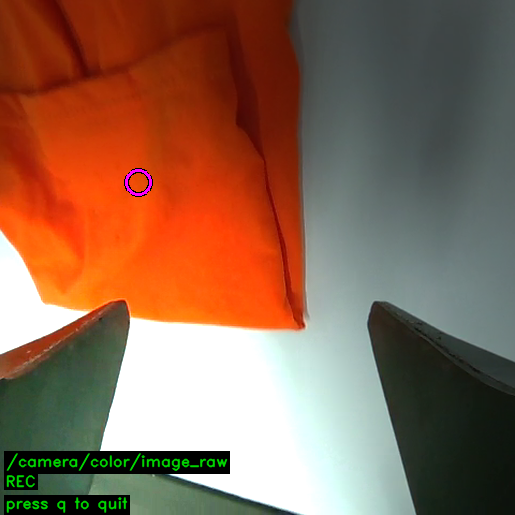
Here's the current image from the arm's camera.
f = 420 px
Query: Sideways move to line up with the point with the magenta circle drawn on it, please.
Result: 2.3 in left
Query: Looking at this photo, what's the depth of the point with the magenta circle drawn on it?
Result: 8.9 in
